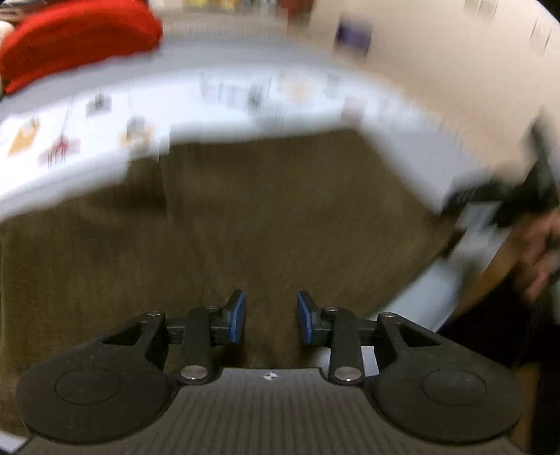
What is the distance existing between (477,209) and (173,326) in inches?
13.19

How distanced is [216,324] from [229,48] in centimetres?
106.6

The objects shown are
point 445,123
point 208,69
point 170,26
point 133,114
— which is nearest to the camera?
point 133,114

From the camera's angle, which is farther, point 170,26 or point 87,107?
point 170,26

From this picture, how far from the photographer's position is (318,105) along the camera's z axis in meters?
0.538

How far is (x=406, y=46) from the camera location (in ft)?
3.322

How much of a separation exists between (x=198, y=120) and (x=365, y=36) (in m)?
1.419

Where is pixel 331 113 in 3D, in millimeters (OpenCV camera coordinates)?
(126, -271, 520)

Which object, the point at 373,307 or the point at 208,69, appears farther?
the point at 208,69

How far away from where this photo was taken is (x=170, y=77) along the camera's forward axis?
525mm

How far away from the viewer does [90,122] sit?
34.5 centimetres

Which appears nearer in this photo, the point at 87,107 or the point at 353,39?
the point at 87,107

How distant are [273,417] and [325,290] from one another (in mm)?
165

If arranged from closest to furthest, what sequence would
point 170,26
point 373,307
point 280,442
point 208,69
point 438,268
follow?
point 280,442 < point 373,307 < point 438,268 < point 208,69 < point 170,26

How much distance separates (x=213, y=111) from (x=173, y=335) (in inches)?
16.91

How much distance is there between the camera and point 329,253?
228 millimetres

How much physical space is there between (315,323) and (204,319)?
4.6 cm

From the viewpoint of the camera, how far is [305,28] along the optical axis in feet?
4.167

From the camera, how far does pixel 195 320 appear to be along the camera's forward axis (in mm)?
93

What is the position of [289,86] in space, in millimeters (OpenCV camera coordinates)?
(40, -383, 588)

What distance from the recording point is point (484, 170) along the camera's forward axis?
1.901 ft

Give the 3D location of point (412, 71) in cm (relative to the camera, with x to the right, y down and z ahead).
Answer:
(75.9, -90.4, 106.5)

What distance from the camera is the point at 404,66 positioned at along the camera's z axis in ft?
3.583
